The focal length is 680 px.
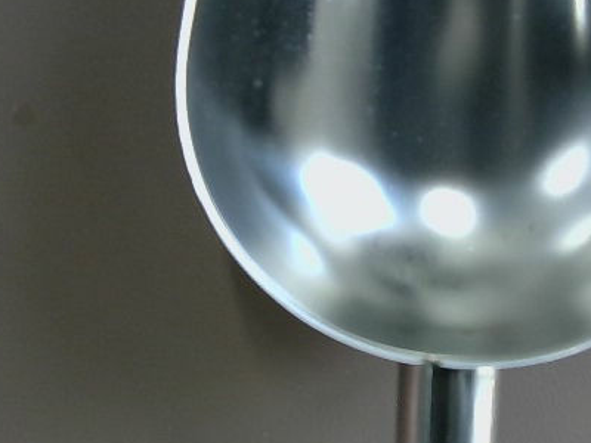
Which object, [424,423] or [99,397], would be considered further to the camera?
[99,397]

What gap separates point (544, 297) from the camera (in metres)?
0.125

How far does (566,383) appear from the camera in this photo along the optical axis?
0.161 m

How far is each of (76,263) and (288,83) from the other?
0.071 meters

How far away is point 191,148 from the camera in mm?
125

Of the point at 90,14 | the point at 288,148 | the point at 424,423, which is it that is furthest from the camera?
the point at 90,14

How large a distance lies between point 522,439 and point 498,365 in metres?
0.063

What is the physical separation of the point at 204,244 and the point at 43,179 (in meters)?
0.040

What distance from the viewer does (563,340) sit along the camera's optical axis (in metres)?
0.117

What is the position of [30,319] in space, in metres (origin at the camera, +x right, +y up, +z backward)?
(-0.064, -0.024, -0.172)

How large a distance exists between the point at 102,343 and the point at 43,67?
0.218 ft

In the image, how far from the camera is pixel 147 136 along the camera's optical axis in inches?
6.39

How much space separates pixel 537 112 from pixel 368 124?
0.112 ft

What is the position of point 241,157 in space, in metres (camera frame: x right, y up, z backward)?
(-0.010, 0.012, -0.131)

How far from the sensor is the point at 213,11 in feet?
0.427

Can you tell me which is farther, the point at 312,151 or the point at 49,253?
the point at 49,253

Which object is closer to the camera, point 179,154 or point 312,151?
point 312,151

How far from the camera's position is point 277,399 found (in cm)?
17.0

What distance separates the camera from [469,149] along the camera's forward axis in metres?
0.137

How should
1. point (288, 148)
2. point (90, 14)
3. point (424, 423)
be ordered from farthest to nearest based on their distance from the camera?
point (90, 14) > point (288, 148) > point (424, 423)

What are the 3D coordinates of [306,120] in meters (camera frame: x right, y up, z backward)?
(0.002, 0.020, -0.136)

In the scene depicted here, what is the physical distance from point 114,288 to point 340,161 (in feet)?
0.222

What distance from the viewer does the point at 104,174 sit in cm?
16.5
